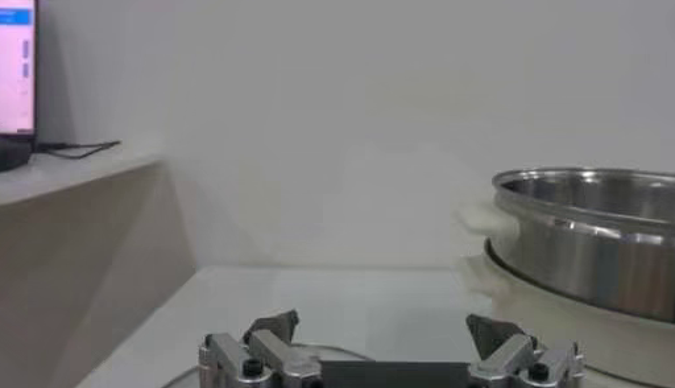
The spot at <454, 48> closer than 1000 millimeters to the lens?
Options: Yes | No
Yes
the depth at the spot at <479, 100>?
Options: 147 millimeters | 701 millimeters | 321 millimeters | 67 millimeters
701 millimeters
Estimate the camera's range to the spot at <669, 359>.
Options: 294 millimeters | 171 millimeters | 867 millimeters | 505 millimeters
294 millimeters
